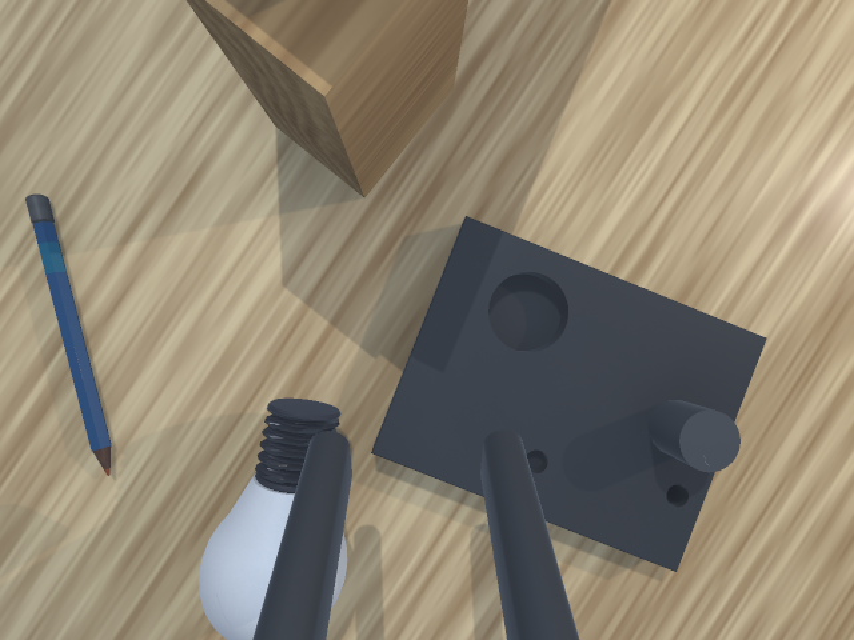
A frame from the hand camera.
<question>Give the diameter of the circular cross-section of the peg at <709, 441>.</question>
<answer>roughly 2 centimetres</answer>
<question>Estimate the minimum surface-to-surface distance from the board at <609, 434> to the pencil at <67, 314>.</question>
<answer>roughly 10 centimetres</answer>
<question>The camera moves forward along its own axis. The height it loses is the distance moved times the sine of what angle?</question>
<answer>roughly 88 deg</answer>
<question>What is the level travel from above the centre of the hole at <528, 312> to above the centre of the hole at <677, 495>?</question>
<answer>roughly 9 centimetres</answer>
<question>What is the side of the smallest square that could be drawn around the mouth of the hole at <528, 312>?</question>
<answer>roughly 3 centimetres</answer>
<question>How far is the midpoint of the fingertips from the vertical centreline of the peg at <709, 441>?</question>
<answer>roughly 10 centimetres</answer>
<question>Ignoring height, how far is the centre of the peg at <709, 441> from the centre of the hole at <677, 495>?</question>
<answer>roughly 3 centimetres</answer>
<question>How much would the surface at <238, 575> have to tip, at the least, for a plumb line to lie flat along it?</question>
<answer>roughly 65 deg</answer>
